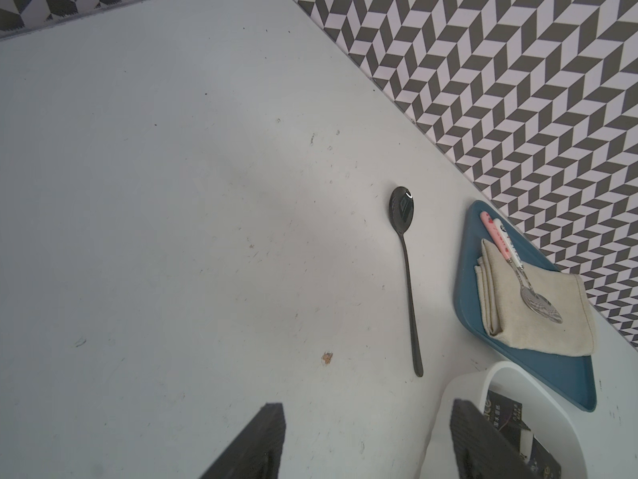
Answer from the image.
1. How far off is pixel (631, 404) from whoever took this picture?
429 mm
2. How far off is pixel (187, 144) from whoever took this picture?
269 mm
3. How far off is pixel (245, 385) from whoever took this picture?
209 mm
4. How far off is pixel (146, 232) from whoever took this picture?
226 mm
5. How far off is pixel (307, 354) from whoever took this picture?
236 mm
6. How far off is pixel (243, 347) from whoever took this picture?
219 mm
